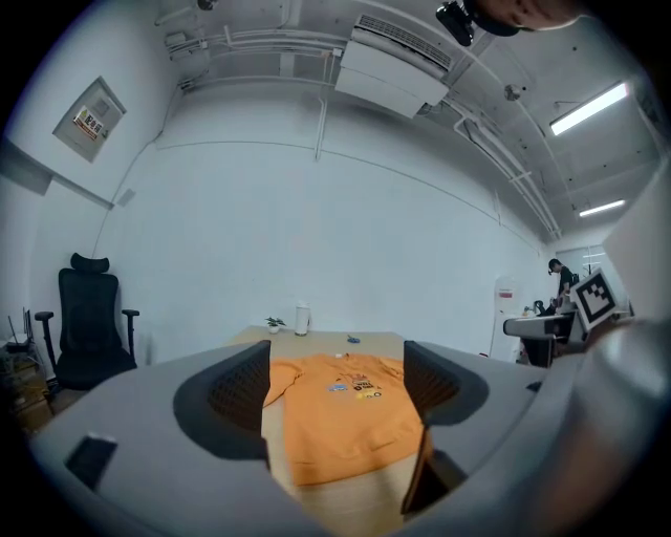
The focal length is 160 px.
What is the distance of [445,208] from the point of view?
4.554 ft

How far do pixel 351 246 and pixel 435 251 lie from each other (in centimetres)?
79.7

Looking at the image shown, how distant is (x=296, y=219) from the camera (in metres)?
1.03

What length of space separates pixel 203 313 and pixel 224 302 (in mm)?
173

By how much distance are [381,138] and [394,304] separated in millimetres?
1573

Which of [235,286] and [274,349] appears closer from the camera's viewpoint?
[274,349]

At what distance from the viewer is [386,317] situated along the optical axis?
1105 millimetres

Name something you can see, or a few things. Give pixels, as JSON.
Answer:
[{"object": "framed wall notice", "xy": [95, 114]}]

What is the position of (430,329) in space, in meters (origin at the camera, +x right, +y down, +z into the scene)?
(0.784, 0.533, 1.191)

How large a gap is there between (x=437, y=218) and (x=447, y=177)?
654 mm

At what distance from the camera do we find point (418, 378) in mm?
87

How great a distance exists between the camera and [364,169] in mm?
1200

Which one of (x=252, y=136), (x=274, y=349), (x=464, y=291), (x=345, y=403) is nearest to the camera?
(x=345, y=403)

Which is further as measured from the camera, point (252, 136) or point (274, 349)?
point (252, 136)

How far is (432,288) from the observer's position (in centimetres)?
123.6

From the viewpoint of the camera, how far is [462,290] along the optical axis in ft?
4.38

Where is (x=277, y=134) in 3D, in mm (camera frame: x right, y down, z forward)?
(-512, -1117, 1053)

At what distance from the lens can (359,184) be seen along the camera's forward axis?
1.17 metres
